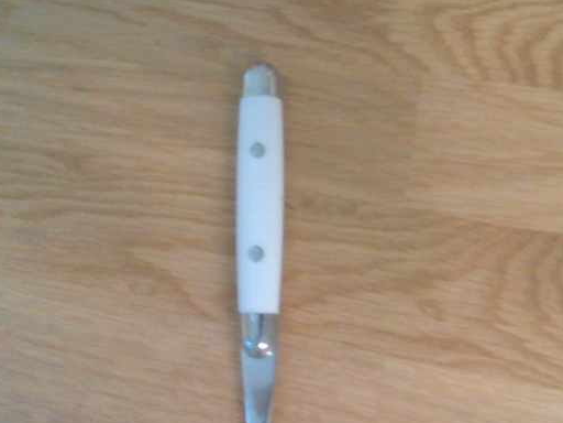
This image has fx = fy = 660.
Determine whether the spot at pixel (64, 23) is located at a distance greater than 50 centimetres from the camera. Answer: No
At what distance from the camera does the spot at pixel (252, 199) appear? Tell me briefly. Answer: That's 22.1 centimetres.
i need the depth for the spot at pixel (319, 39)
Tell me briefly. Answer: Estimated at 24.4 centimetres.
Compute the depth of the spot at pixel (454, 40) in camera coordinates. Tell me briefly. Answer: Around 23.9 centimetres.
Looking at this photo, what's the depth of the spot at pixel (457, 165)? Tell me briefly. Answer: It's about 23.2 centimetres away.
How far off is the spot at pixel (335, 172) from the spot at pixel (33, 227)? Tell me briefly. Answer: I'd say 10.8 centimetres.
